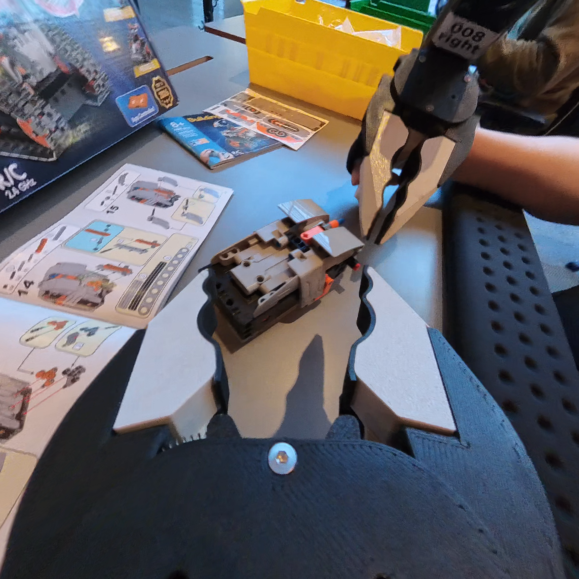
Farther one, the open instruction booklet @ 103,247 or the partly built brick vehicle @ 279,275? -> open instruction booklet
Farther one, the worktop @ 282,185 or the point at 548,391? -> worktop @ 282,185
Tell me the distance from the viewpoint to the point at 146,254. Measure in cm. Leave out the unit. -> 20.6
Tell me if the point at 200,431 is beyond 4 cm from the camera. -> yes
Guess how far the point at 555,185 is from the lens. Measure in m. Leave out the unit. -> 0.284
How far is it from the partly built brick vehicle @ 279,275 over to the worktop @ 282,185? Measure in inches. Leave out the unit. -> 7.1
